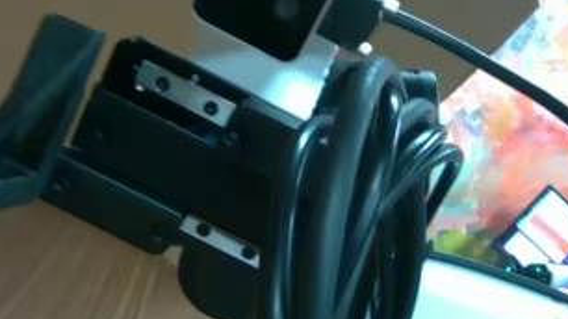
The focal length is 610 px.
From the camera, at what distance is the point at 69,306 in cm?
72.3

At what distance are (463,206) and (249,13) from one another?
2583 millimetres

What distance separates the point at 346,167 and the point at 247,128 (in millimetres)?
127

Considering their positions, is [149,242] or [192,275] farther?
[192,275]

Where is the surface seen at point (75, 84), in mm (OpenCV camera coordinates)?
(-68, -25, 195)

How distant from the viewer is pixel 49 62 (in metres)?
0.182

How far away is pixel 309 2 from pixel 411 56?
67.4 centimetres

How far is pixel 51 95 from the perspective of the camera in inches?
6.96

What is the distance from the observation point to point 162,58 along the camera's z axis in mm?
226

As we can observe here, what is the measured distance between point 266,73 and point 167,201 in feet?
0.200

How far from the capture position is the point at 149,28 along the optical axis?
84.3 centimetres

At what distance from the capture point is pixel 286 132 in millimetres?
214

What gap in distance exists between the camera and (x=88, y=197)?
0.734 feet

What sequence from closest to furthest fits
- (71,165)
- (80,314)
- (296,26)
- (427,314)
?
(296,26), (71,165), (427,314), (80,314)

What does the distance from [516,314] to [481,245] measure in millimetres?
2516

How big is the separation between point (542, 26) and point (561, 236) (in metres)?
0.891

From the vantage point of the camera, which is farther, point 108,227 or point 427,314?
point 427,314

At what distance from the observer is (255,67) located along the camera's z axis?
22.1 cm

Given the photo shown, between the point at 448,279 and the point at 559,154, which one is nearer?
the point at 448,279

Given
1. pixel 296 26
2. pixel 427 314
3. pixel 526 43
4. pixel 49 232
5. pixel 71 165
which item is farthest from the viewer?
pixel 526 43

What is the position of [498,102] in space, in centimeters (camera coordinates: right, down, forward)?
(89.9, -23.9, 249.4)

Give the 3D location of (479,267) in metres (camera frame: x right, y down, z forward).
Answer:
(0.109, 0.060, 0.334)

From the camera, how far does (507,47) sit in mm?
2428
